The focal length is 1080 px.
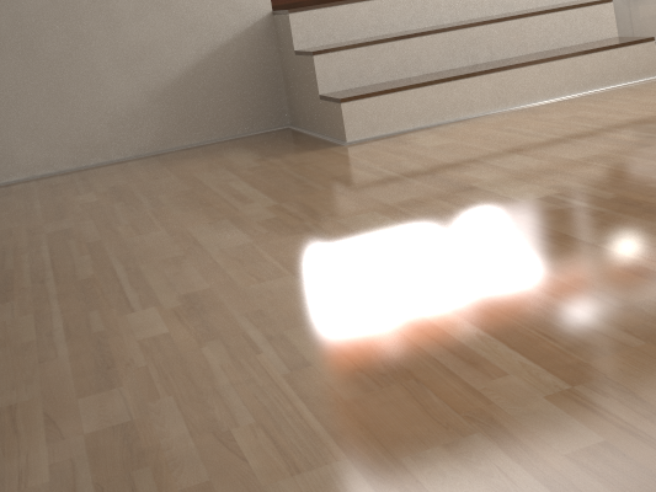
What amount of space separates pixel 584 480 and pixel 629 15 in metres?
3.42

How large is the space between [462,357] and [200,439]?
351mm

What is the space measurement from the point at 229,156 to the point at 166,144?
0.49 m

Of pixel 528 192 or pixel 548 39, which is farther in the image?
pixel 548 39

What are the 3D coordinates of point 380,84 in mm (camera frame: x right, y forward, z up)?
(177, 3712, 545)

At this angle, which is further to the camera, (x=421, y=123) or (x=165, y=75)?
(x=165, y=75)

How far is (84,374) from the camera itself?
1748 mm

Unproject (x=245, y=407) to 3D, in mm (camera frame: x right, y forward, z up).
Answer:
(-102, 1488, -199)

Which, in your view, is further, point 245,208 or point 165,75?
point 165,75

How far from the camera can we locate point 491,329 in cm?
159

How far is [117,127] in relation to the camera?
4038 millimetres

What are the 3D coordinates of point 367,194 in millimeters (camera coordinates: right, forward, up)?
(95, 2670, 121)

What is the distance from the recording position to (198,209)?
113 inches

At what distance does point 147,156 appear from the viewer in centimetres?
406

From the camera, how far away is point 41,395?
5.56 feet

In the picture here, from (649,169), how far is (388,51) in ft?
5.05

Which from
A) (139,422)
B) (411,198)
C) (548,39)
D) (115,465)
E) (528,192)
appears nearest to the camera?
(115,465)

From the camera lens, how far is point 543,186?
2.41 m

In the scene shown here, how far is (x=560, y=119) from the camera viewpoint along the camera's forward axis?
326 cm

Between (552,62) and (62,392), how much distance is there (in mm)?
2423

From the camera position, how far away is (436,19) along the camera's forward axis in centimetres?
404

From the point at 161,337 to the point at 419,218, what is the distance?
688 millimetres

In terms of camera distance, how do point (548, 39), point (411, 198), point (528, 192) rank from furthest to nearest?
1. point (548, 39)
2. point (411, 198)
3. point (528, 192)
